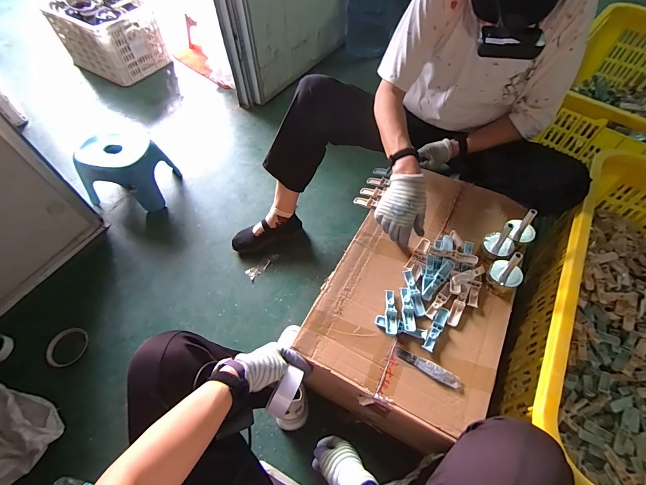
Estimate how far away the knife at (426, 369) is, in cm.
57.9
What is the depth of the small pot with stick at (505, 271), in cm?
62.0
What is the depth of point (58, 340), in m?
0.914
